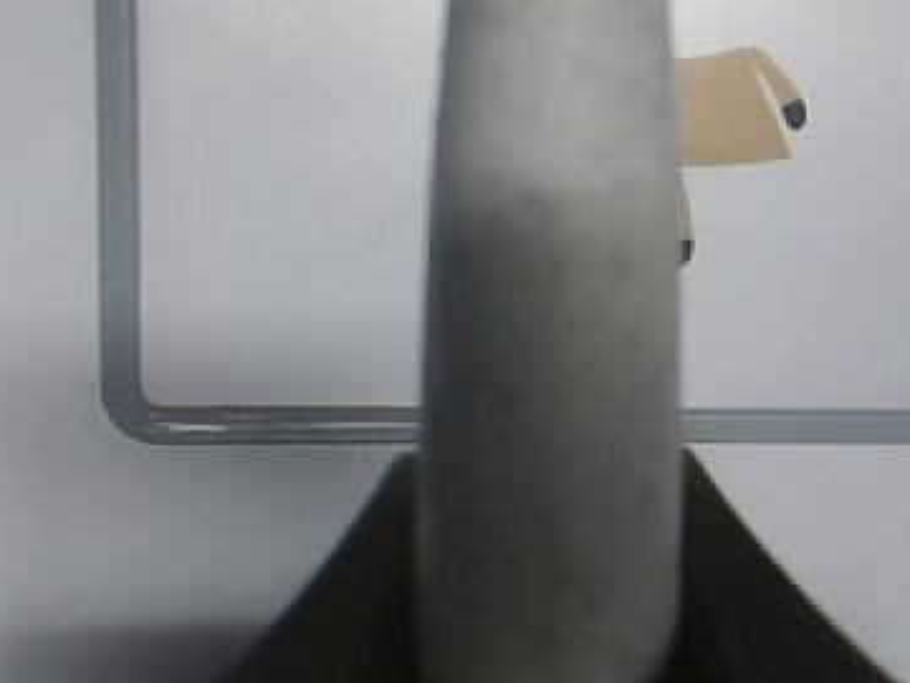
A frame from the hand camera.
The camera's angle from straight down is 11 deg.
